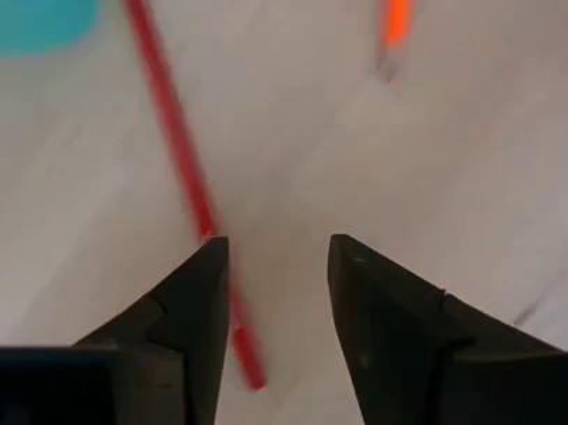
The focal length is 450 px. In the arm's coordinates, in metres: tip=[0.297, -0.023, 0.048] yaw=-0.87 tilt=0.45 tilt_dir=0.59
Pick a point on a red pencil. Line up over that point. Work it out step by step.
Red pencil: pixel (177, 137)
Going straight down, the gripper lands at: (247, 245)
Error right in the image ≈ -0.026 m
Error up in the image ≈ 0.040 m
Image right, in the arm's axes = (cos(yaw), sin(yaw)) = (cos(-0.87), sin(-0.87)) = (0.645, -0.764)
Image up, in the arm's axes = (-sin(yaw), cos(yaw)) = (0.764, 0.645)
Move = error right × image right + error up × image up = -0.026 × (0.645, -0.764) + 0.040 × (0.764, 0.645) = (0.014, 0.046) m
New position = tip + move = (0.297, -0.023) + (0.014, 0.046) = (0.311, 0.023) m
Distance to move = √(0.014² + 0.046²) = 0.048 m
Already lined up (within 0.02 m)? 0.048 ≥ 0.02, so no
